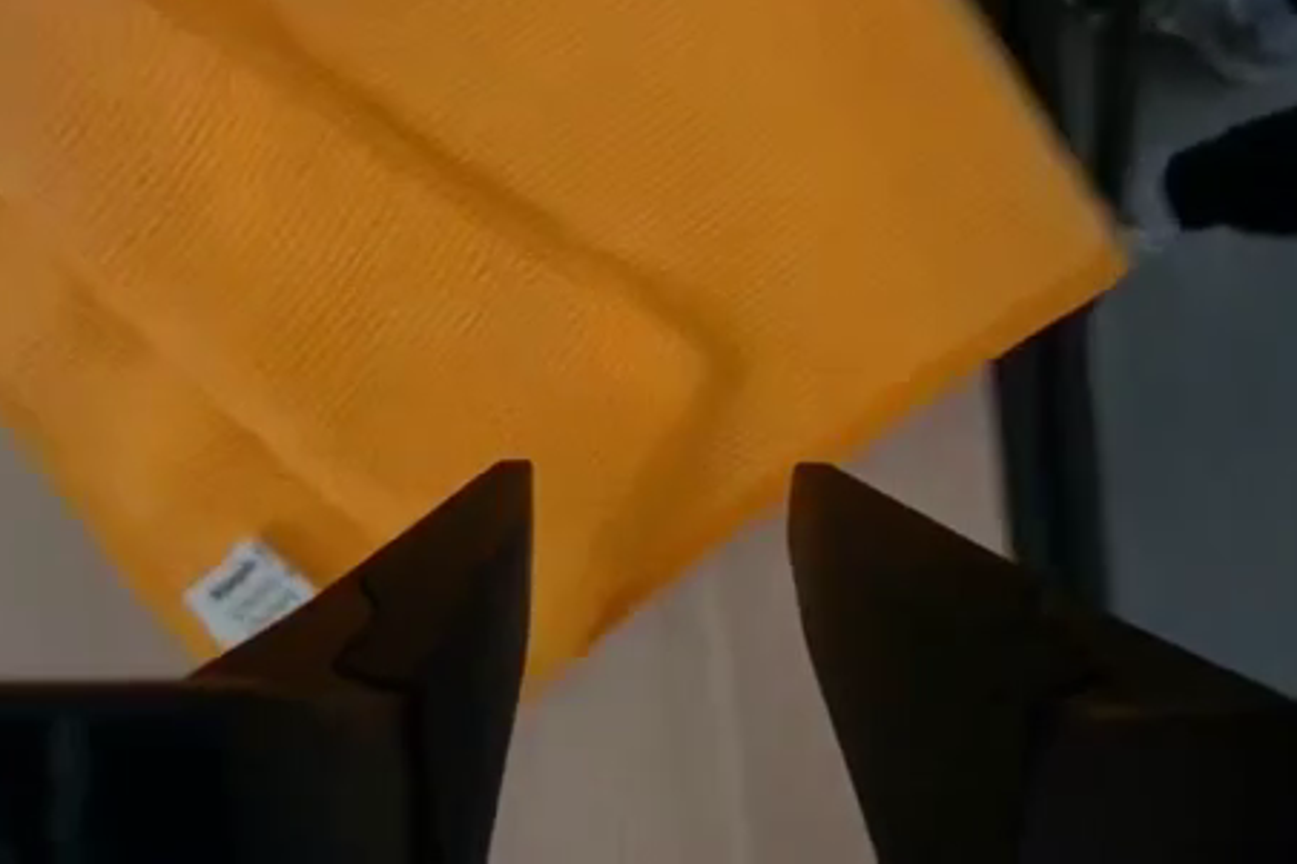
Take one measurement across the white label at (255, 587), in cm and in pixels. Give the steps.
Actual size ≈ 1.9 cm
Endpoints: (208, 635), (283, 560)
Apparent size = √((283 − 208)² + (635 − 560)²) = 106 px
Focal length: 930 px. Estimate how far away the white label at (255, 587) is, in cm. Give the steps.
Distance = focal length × actual size ÷ apparent size = 930 × 1.9 ÷ 106 = 16.7 cm
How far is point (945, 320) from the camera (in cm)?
16.1
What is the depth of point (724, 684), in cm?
17.8
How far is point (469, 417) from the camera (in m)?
0.16
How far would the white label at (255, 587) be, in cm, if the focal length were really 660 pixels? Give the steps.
Distance = focal length × actual size ÷ apparent size = 660 × 1.9 ÷ 106 = 11.8 cm
